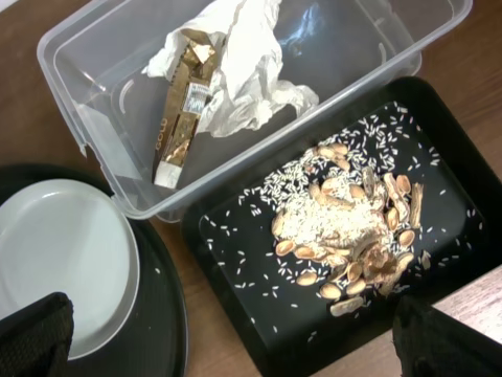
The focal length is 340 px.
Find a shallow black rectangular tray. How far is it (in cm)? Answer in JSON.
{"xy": [295, 338], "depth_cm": 33.7}
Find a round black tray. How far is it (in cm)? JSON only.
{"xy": [146, 350], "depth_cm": 35.2}
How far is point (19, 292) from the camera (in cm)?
37.3
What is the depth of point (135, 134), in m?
0.376
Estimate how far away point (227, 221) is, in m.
0.356
